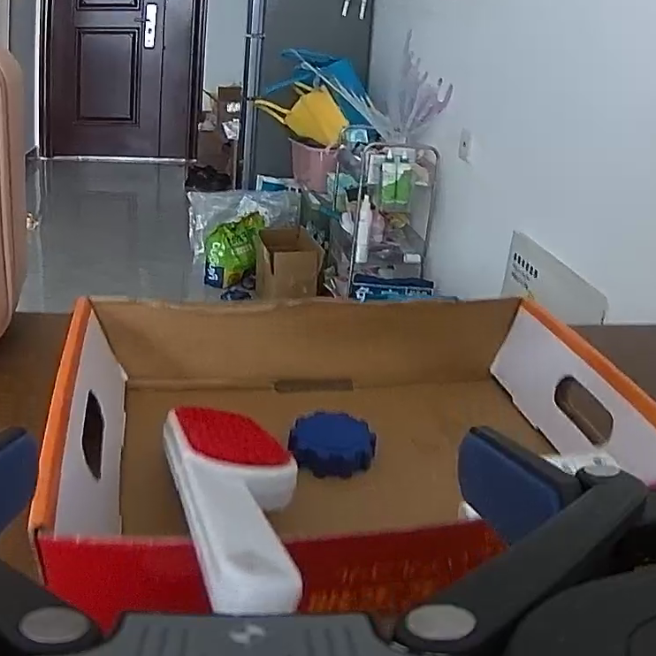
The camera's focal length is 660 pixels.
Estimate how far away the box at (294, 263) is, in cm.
232.0
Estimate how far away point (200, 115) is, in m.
4.612
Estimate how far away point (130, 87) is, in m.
4.510
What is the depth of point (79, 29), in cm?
432.9
